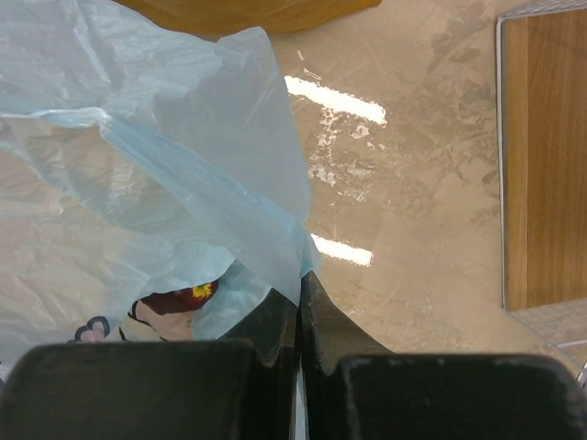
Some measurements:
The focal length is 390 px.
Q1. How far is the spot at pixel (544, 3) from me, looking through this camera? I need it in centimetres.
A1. 34.0 centimetres

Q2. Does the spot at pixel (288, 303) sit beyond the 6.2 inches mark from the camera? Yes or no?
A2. no

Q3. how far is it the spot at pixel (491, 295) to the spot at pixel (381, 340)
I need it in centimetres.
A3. 13.1 centimetres

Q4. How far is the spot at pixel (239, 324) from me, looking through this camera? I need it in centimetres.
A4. 9.1 centimetres

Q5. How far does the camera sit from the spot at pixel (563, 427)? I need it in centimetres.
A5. 2.9 centimetres

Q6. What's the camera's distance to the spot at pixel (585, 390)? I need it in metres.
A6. 0.458 metres

